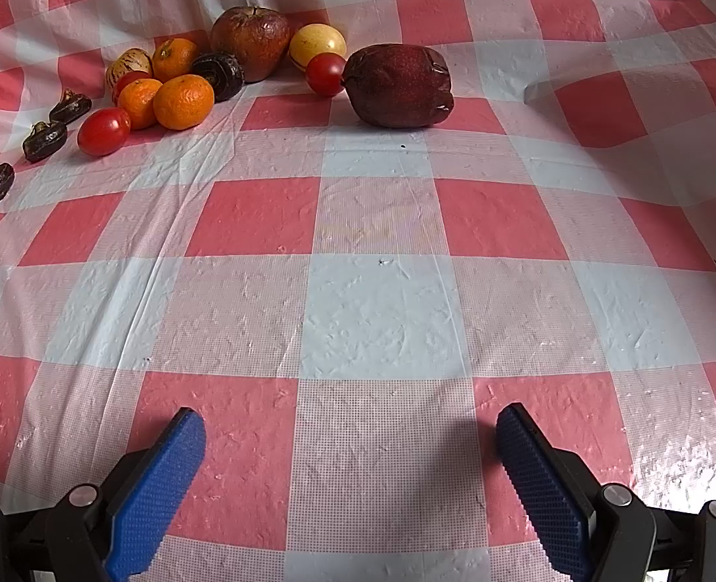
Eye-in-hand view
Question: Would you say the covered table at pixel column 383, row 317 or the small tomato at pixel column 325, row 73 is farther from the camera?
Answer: The small tomato is the farther one.

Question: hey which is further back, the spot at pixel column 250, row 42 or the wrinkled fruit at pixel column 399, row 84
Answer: The spot at pixel column 250, row 42, I'd say.

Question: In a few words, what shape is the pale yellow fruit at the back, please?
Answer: Roughly round

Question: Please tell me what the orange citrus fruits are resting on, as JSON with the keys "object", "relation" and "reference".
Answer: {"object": "orange citrus fruits", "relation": "on", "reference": "checkered tablecloth"}

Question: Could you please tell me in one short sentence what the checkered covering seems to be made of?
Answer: It seems to be made of shiny plastic or vinyl.

